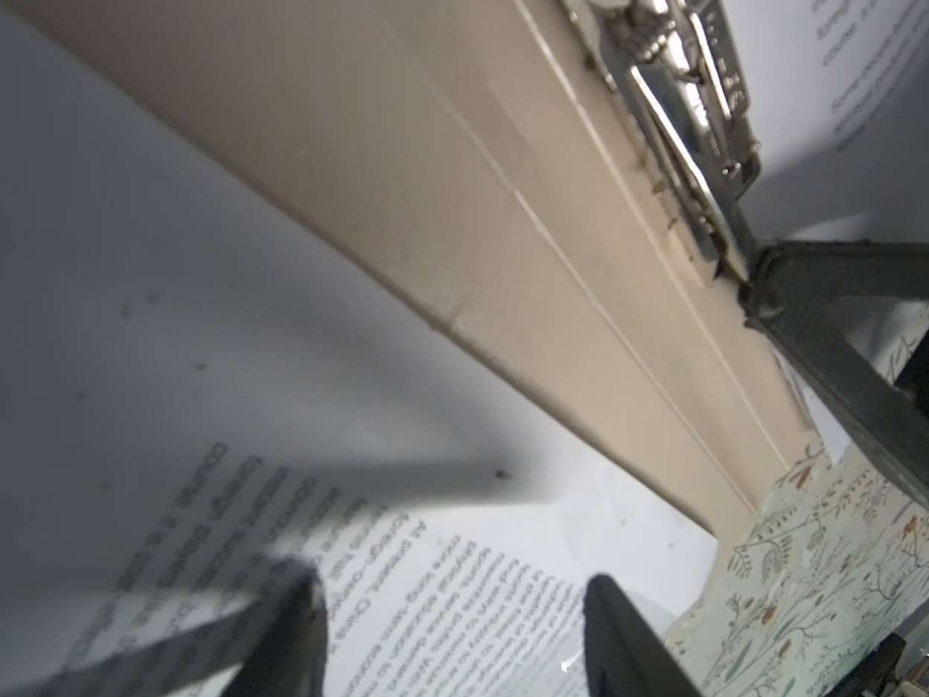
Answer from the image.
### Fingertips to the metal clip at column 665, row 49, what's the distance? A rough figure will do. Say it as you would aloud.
ten centimetres

